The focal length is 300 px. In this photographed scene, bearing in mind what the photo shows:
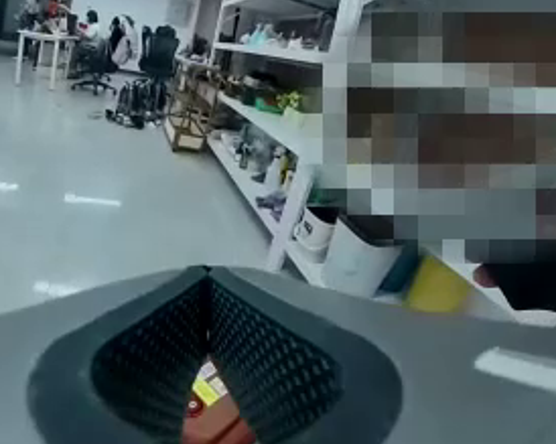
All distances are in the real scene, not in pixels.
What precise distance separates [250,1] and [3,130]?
227.5cm

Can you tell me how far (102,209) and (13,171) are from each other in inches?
25.86

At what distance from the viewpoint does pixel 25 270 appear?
0.946 metres

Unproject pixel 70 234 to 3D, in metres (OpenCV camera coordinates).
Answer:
(-0.910, 0.107, 1.209)

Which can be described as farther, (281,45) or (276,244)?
(281,45)

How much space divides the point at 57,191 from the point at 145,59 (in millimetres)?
3550

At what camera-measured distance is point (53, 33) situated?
2741 millimetres

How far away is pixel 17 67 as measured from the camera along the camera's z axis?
2.633 metres

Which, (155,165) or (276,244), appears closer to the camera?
(276,244)

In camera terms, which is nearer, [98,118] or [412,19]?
[412,19]

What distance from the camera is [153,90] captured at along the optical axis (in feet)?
10.181

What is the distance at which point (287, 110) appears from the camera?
1914 millimetres

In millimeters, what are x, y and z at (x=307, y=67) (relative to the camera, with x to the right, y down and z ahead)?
(272, -1182, 2223)

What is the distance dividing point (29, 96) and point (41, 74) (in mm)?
1571

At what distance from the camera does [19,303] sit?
840 millimetres

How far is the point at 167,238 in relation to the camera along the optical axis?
1.467 meters

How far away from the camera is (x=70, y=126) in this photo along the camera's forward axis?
2206 mm
